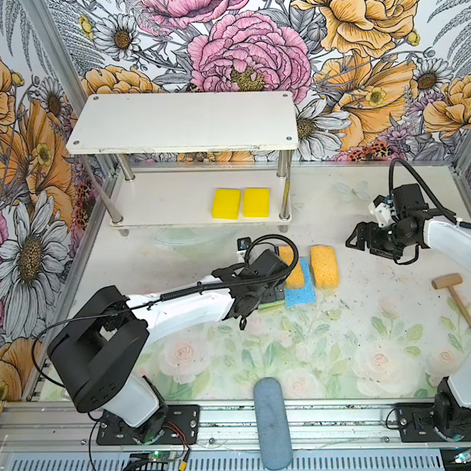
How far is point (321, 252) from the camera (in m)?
0.991
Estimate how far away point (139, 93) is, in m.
1.081
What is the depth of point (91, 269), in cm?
99.9
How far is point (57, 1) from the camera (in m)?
0.888
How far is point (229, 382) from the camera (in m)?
0.810
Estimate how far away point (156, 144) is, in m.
0.794
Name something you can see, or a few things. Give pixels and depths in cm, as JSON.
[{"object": "yellow sponge on orange", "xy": [226, 201], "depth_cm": 104.2}, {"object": "orange sponge under yellow", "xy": [324, 258], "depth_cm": 97.7}, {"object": "grey oval pad", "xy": [273, 430], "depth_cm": 71.7}, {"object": "white two-tier metal shelf", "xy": [149, 158], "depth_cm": 128.1}]
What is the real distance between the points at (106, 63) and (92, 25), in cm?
10.2
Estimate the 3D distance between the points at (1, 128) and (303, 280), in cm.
75.0
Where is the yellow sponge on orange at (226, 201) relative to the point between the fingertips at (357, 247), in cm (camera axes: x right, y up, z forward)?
-35.3, 11.9, 8.6
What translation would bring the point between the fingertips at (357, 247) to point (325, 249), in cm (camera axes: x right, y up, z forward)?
-8.0, -1.1, 4.1
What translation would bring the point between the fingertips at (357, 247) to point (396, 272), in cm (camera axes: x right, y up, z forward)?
10.9, -7.1, 2.8
